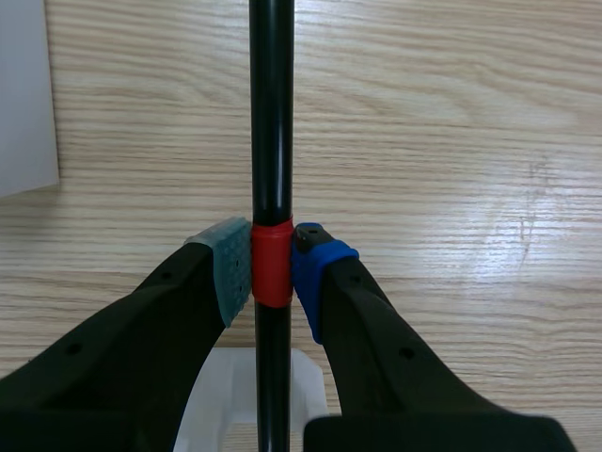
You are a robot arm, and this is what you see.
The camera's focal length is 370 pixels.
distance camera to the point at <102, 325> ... 0.064 m.
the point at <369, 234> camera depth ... 0.185 m.
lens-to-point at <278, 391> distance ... 0.121 m.
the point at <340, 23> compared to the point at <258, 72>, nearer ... The point at <258, 72>.
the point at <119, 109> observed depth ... 0.157 m.
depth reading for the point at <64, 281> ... 0.171 m.
